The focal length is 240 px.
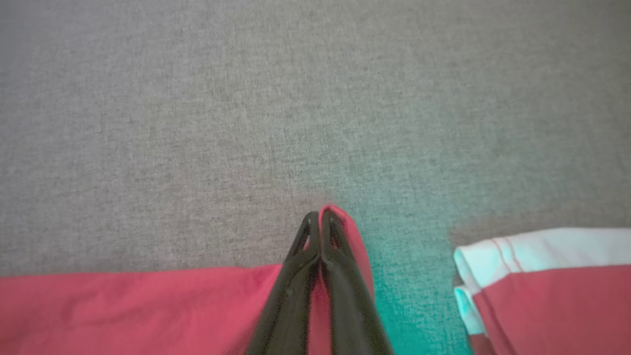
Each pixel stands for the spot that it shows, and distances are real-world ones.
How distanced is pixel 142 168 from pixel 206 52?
0.07m

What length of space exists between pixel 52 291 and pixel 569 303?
7.60 inches

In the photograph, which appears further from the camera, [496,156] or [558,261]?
[496,156]

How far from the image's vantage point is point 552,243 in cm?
9.1

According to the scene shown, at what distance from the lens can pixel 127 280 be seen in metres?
0.10

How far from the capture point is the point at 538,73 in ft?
0.41

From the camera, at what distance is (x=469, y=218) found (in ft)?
0.35

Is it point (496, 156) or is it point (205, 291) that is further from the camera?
point (496, 156)

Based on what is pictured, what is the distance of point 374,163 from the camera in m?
0.11

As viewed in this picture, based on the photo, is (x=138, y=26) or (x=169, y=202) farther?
(x=138, y=26)

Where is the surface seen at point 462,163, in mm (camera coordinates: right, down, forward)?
(68, -6, 112)

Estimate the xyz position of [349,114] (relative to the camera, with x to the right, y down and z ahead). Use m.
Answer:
(0.017, -0.030, 0.117)

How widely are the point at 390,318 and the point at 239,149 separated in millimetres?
97

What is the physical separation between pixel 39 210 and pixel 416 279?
0.17 m

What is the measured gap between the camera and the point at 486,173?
11.2cm

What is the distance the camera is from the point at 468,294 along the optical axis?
93mm

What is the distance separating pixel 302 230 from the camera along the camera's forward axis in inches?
3.49
